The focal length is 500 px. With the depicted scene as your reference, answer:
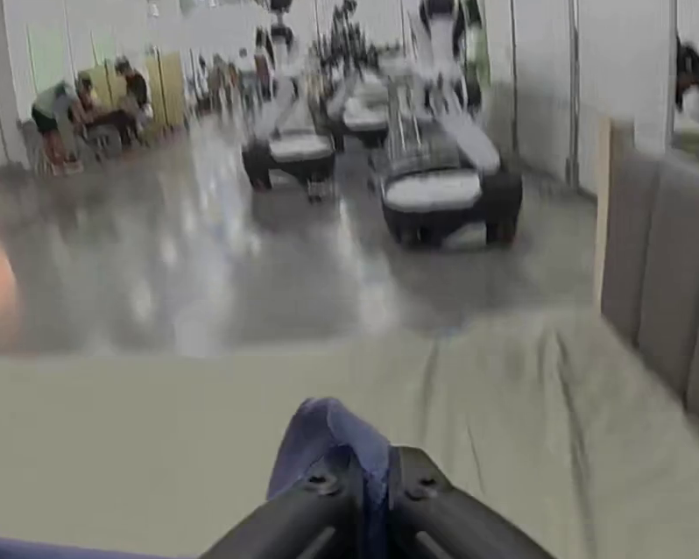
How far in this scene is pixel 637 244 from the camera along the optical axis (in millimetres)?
790

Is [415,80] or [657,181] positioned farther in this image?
[415,80]

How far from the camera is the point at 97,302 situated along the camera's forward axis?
2449 millimetres

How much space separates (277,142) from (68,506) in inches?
136.79

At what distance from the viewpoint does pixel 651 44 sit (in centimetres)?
197.9

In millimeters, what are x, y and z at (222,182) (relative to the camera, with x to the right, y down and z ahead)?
(-1168, -877, 4435)

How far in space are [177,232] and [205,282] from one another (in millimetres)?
920

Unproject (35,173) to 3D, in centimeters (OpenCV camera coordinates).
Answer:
(-449.0, -142.2, 611.8)

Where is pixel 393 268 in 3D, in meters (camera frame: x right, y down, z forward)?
(0.217, -0.053, 2.442)

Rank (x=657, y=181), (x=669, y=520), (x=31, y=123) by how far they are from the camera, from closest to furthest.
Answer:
(x=669, y=520) < (x=657, y=181) < (x=31, y=123)

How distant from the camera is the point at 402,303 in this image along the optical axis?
211.7 centimetres

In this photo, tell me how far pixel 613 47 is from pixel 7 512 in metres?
3.11

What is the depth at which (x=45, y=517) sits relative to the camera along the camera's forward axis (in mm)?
595

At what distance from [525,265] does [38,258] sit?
3.19 metres

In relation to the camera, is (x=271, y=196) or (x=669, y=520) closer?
(x=669, y=520)

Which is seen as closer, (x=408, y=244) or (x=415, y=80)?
(x=415, y=80)

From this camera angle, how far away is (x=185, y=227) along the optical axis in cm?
339.5

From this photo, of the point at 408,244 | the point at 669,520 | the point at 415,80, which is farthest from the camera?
the point at 408,244

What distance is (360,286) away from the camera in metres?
2.30

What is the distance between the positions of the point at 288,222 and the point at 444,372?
2507mm

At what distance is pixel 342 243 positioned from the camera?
9.235 ft

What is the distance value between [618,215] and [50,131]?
700.7 centimetres

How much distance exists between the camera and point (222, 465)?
2.304 feet
